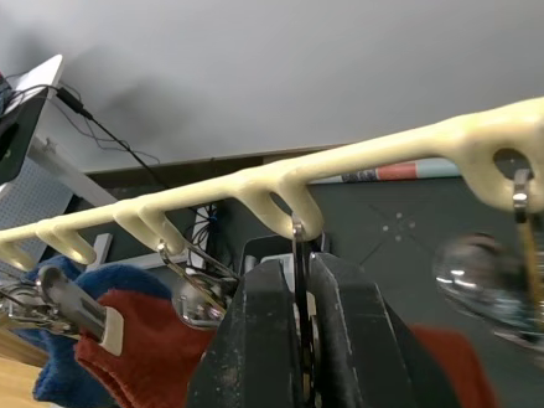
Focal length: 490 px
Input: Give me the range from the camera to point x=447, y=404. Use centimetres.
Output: 6.3
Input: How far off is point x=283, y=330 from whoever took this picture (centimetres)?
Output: 7.0
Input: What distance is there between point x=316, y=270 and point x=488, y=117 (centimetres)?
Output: 3.9
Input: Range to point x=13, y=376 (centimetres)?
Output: 49.8
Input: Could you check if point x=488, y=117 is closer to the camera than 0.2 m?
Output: Yes.
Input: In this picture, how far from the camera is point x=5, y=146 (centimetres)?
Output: 96.8
